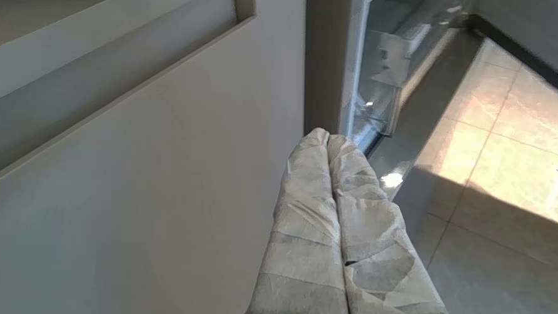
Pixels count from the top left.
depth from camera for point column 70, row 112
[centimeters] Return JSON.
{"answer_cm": 21}
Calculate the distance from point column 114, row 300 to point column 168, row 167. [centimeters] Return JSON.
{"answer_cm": 10}
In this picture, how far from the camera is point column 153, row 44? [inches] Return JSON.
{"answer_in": 9}
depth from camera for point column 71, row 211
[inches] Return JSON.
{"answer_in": 9}
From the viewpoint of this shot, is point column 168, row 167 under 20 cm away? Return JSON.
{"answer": false}
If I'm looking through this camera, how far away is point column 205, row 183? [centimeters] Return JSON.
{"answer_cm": 31}
